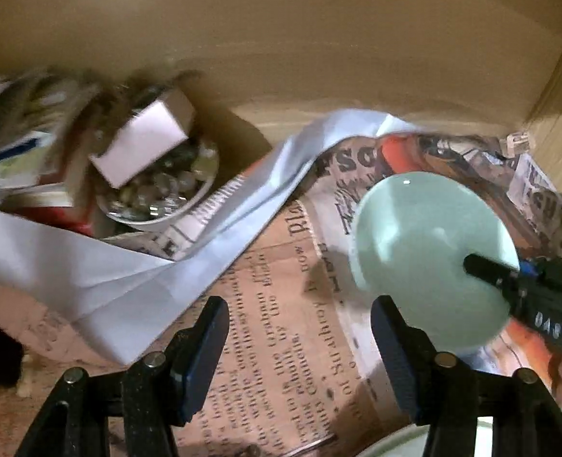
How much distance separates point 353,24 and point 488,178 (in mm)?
251

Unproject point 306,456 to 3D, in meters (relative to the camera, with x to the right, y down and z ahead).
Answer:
(0.014, 0.147, 0.149)

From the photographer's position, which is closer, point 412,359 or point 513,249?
point 412,359

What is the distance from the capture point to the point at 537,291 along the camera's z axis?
14.2 cm

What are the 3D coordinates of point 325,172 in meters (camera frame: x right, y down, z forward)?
(0.043, -0.055, 0.284)

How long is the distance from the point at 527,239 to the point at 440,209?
0.15 m

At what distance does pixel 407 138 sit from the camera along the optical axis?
31.8 centimetres

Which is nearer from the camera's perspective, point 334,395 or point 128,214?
point 334,395

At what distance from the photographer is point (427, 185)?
0.728ft

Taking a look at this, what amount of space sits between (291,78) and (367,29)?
0.265ft

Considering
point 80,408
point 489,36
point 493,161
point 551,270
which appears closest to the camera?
point 80,408

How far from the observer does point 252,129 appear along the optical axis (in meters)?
0.28

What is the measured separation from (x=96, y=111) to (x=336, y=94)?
0.21m

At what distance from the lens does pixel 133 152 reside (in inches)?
7.25

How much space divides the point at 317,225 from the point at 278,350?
10.7cm

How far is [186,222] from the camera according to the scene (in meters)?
0.22

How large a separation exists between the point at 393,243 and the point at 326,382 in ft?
0.39

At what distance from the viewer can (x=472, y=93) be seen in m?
0.26

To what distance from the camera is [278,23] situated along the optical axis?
19.3 cm

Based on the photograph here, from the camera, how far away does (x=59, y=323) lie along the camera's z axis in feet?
0.52

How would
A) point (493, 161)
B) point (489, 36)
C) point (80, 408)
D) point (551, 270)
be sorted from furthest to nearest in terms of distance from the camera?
point (493, 161) > point (489, 36) > point (551, 270) > point (80, 408)

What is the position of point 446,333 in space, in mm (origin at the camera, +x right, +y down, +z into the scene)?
(109, 71, 166)

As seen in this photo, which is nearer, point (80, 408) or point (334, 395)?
point (80, 408)
